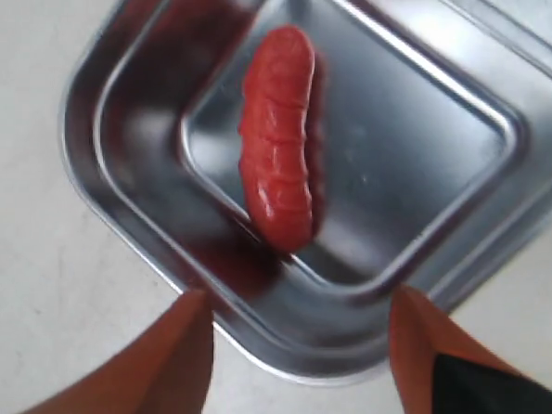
Along its own axes, the gripper should go toward the sausage near x=276, y=85 by 0.9 cm to the left and 5.2 cm up.
In camera coordinates, the sausage near x=276, y=85 has a depth of 17.3 cm.
